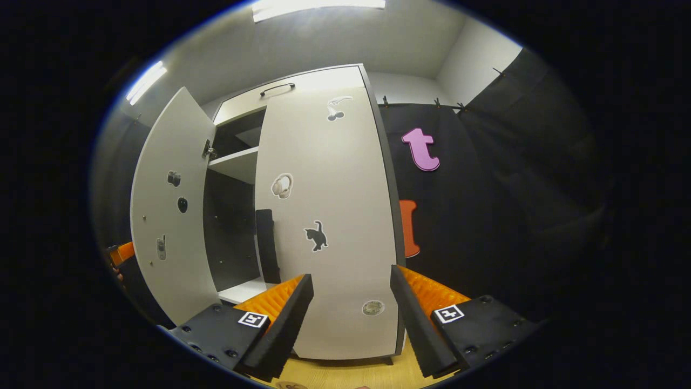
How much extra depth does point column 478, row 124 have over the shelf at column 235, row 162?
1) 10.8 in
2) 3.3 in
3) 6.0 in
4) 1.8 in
1
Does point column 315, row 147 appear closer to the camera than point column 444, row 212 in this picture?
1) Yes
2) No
1
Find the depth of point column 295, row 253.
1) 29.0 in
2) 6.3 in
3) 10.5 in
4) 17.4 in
3
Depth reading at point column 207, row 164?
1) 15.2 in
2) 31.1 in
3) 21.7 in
1
